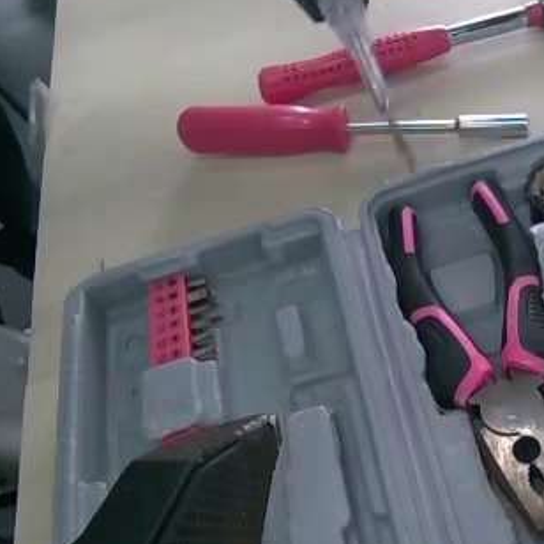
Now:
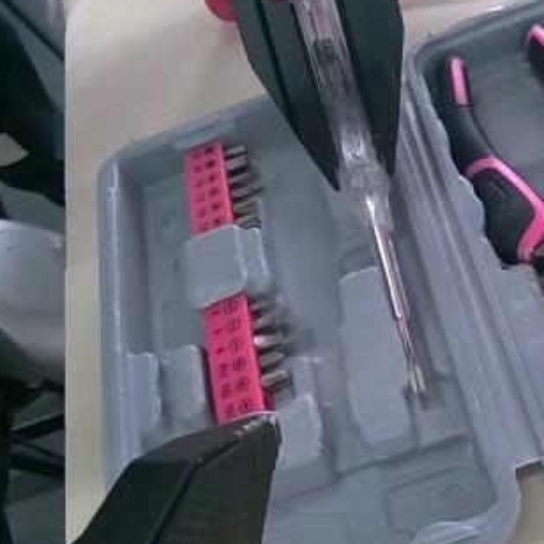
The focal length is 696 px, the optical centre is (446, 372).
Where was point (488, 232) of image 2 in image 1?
[428, 377]
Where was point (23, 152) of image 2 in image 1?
[1, 224]
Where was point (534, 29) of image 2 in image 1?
[478, 184]
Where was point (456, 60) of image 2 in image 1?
[407, 209]
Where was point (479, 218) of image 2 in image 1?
[420, 363]
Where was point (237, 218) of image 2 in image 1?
[195, 350]
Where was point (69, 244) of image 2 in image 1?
[32, 362]
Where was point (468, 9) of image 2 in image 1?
[421, 159]
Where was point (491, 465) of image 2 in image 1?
out of view
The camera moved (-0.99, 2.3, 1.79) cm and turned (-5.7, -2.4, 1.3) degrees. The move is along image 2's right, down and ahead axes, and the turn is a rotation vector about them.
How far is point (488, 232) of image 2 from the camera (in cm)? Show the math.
Same point in image 1: (428, 377)
Lens distortion: small
Without the rotation = (428, 377) rotated by (5.7, 2.4, -1.3) degrees = (456, 308)
Shift in y = 308 - 232 = 76 px
Pixels from centre = 308 - 372 = -64 px
Depth = (focal length × move down - pixels from centre × move ahead) / shift = (696 × 2.3 - (-64) × 1.79) / 76 = (1600.8 - (-114.56)) / 76 = 1715.36 / 76 = 22.6 cm
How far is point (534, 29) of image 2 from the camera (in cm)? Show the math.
Same point in image 1: (478, 184)
Lens distortion: small
Without the rotation = (478, 184) rotated by (5.7, 2.4, -1.3) degrees = (504, 106)
Shift in y = 106 - 29 = 77 px
Pixels from centre = 106 - 372 = -266 px
Depth = (focal length × move down - pixels from centre × move ahead) / shift = (696 × 2.3 - (-266) × 1.79) / 77 = (1600.8 - (-476.14)) / 77 = 2076.94 / 77 = 27.0 cm
